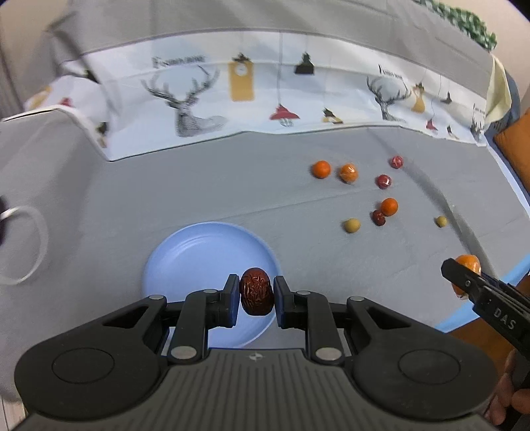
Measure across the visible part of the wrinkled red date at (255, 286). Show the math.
Physical size ≈ 2.8 cm
Opposite edges: (254, 267), (259, 316)
Size in the image = √((259 - 254)² + (316 - 267)²) = 49 px
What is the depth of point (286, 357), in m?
0.058
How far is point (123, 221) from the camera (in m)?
0.389
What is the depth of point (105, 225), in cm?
37.1
